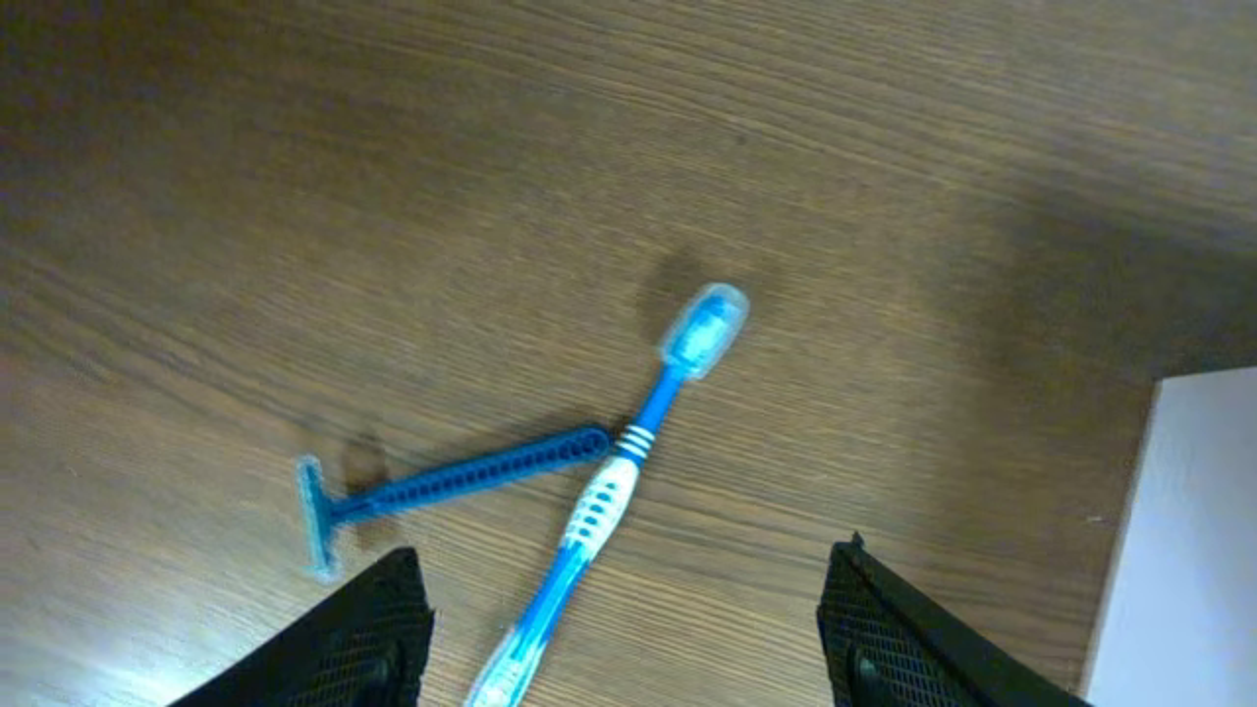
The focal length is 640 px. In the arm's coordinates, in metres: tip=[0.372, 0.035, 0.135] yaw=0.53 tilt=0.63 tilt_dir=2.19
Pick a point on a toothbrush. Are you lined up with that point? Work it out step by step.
Toothbrush: pixel (625, 472)
Going straight down, the gripper lands at: (652, 509)
Offset right in the image ≈ -0.009 m
Offset up in the image ≈ 0.014 m
Image right, in the arm's axes = (cos(yaw), sin(yaw)) = (cos(0.53), sin(0.53)) = (0.863, 0.506)
Image up, in the arm's axes = (-sin(yaw), cos(yaw)) = (-0.506, 0.863)
Move = offset right × image right + offset up × image up = -0.009 × (0.863, 0.506) + 0.014 × (-0.506, 0.863) = (-0.015, 0.008) m
New position = tip + move = (0.372, 0.035) + (-0.015, 0.008) = (0.357, 0.043) m
Length of the move = √((-0.015)² + 0.008²) = 0.017 m
Lined up (within 0.02 m)? 0.017 < 0.02, so yes
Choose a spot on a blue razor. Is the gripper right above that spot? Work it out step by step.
Blue razor: pixel (462, 478)
Going straight down, the gripper lands at: (652, 509)
Offset right in the image ≈ -0.071 m
Offset up in the image ≈ 0.011 m
Image right, in the arm's axes = (cos(yaw), sin(yaw)) = (cos(0.53), sin(0.53)) = (0.863, 0.506)
Image up, in the arm's axes = (-sin(yaw), cos(yaw)) = (-0.506, 0.863)
Move = offset right × image right + offset up × image up = -0.071 × (0.863, 0.506) + 0.011 × (-0.506, 0.863) = (-0.067, -0.026) m
New position = tip + move = (0.372, 0.035) + (-0.067, -0.026) = (0.305, 0.009) m
Length of the move = √((-0.067)² + (-0.026)²) = 0.072 m
Lined up (within 0.02 m)? 0.072 ≥ 0.02, so no
